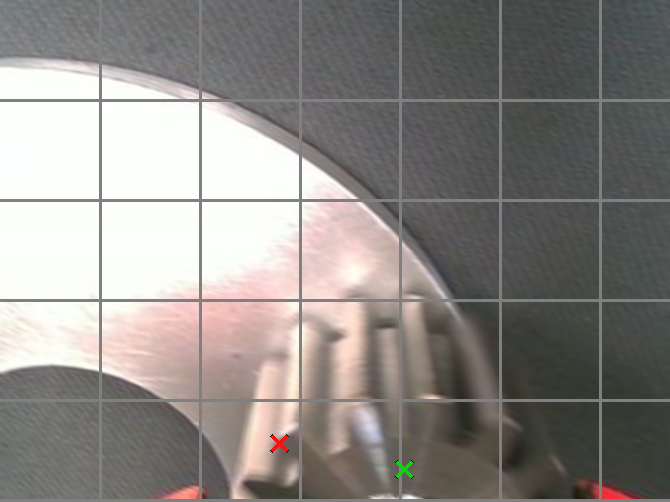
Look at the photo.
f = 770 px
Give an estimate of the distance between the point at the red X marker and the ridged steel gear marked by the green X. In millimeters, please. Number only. 14
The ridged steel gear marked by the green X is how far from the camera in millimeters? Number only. 81
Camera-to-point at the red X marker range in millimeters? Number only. 82
